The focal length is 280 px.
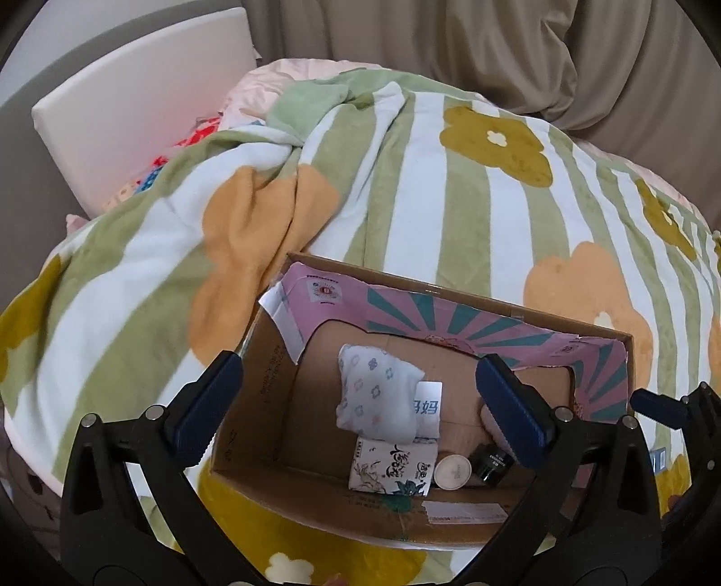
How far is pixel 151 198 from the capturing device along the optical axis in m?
0.220

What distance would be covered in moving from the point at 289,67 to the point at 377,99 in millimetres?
328

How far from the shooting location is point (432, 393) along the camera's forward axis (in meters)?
0.200

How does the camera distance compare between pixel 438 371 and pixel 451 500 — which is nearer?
pixel 451 500

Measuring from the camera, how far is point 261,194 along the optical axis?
311 millimetres

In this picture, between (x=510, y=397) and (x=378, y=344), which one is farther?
(x=378, y=344)

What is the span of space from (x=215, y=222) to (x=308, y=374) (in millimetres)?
185

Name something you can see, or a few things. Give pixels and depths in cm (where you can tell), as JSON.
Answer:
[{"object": "white panel", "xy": [135, 104]}, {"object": "beige curtain", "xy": [541, 59]}, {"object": "open cardboard box", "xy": [253, 406], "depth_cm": 17.2}, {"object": "tissue pack", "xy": [390, 469], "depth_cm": 16.7}, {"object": "white carton", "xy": [426, 408], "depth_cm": 19.7}]

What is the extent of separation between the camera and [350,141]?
0.384m

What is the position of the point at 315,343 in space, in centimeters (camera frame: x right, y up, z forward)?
(-4.5, -6.7, 26.2)

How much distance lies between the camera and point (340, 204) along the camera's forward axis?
36.1cm

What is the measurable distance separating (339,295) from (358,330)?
0.200 ft

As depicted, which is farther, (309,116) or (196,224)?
(309,116)

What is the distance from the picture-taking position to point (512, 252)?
330 millimetres

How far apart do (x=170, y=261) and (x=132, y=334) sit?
8.1 cm

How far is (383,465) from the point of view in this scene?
16.8cm

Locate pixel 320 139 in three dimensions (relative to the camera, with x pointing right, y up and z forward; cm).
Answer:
(-6.1, 20.1, 37.3)

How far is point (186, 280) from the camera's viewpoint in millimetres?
232
